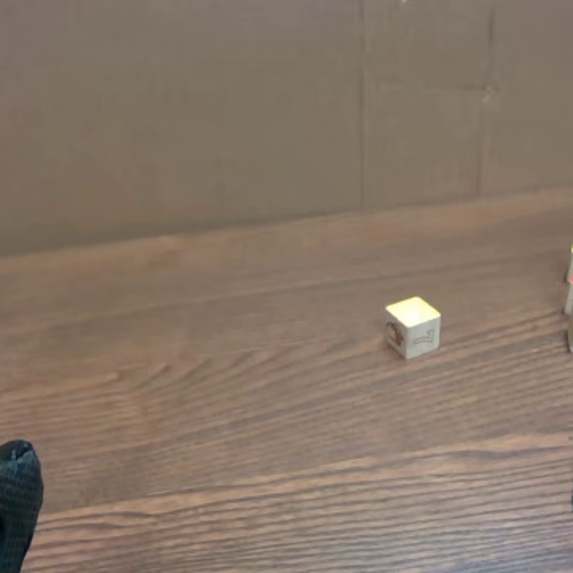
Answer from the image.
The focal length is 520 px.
The depth of the lone block seen at <411, 328> is 36.7 cm.
